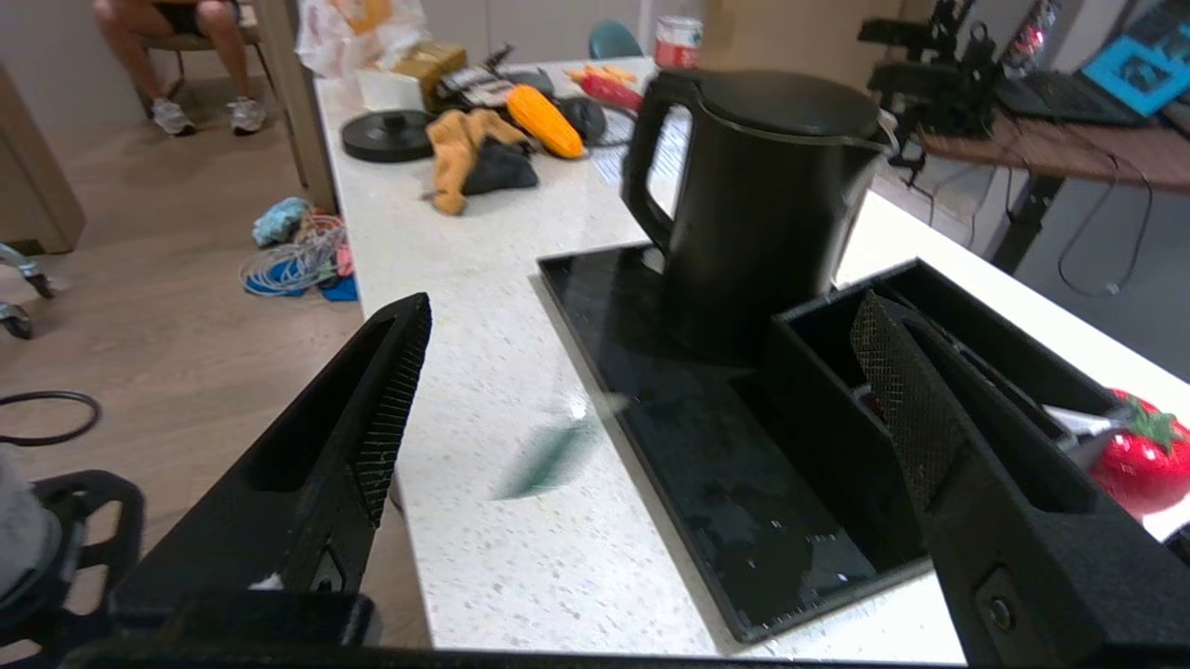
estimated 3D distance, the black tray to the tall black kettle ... 17.8 cm
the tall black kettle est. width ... 21.0 cm
